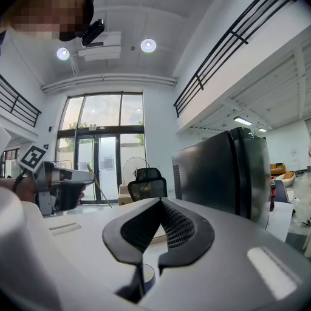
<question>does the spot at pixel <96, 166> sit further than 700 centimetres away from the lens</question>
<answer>no</answer>
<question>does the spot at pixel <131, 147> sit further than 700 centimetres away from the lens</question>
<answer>no</answer>
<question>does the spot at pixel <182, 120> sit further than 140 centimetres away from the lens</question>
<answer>yes</answer>
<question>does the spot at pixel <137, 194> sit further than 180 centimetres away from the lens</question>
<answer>no</answer>
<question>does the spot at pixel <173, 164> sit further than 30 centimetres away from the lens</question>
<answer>yes</answer>
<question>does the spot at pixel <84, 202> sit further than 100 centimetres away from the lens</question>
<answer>yes</answer>
